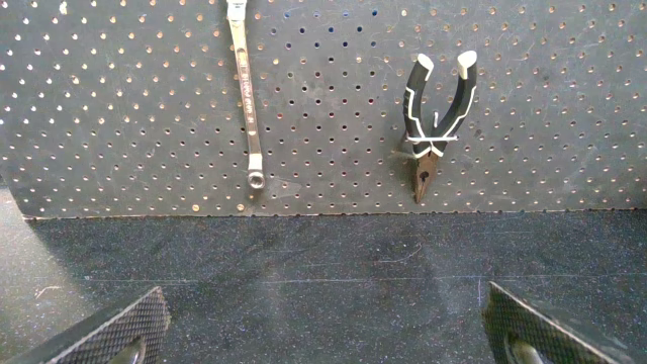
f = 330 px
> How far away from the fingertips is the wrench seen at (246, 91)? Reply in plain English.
The straight-line distance between the gripper tips and the wrench seen at (246, 91) is 24.6 cm.
